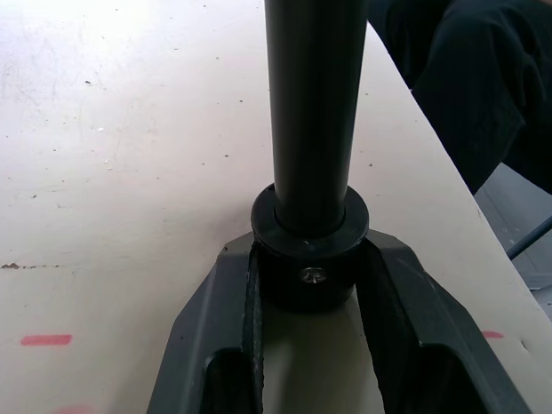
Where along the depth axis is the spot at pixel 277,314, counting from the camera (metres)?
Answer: The camera is 0.09 metres from the spot at pixel 277,314.
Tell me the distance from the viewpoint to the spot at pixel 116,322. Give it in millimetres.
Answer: Maybe 89 millimetres.
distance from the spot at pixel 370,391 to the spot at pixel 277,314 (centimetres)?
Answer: About 3 centimetres, straight-line.
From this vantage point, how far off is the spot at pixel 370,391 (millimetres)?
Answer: Depth: 82 millimetres.
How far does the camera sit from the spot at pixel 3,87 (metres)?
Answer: The spot at pixel 3,87 sits about 0.16 metres away.
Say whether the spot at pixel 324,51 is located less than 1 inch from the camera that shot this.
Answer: no
